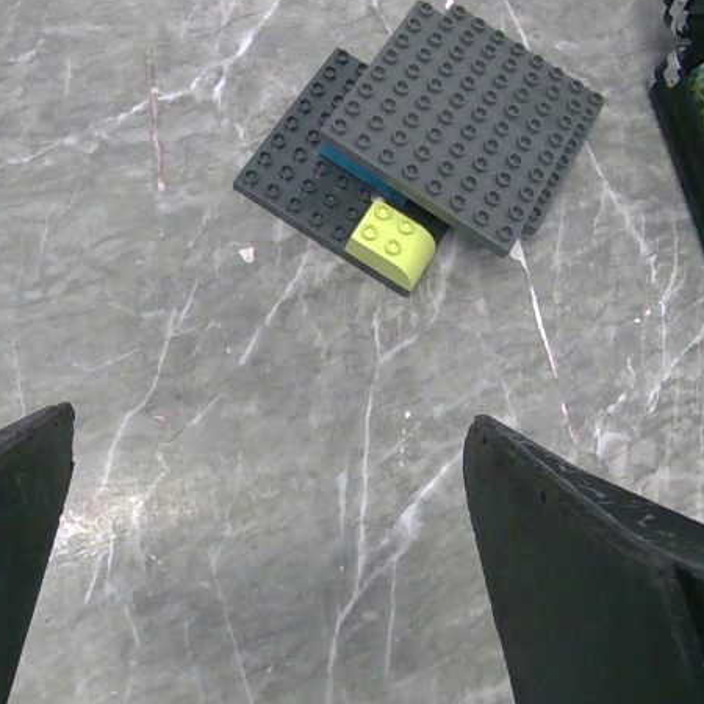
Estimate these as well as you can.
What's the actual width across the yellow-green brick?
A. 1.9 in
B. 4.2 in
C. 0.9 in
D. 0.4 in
A
